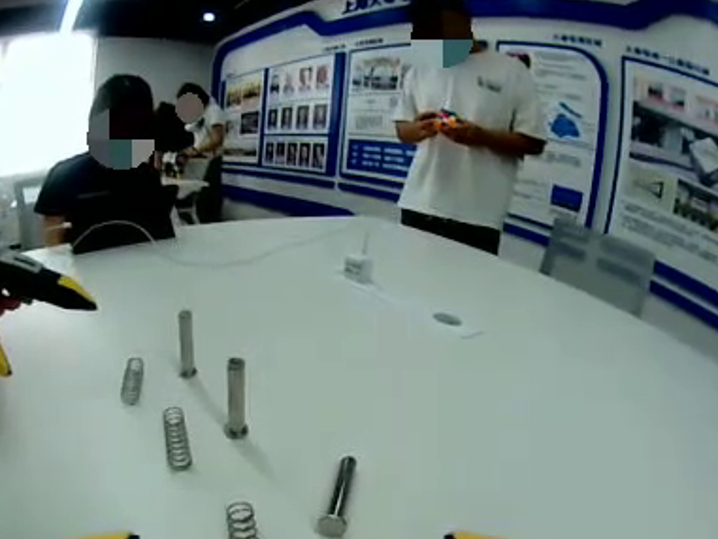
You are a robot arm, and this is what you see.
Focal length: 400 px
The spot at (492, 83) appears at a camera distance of 119.7 centimeters.
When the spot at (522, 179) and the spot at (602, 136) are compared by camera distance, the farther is the spot at (522, 179).
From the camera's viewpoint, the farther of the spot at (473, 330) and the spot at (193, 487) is the spot at (473, 330).
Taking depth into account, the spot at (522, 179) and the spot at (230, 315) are 208.3 centimeters apart.
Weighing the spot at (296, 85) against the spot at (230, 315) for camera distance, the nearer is the spot at (230, 315).
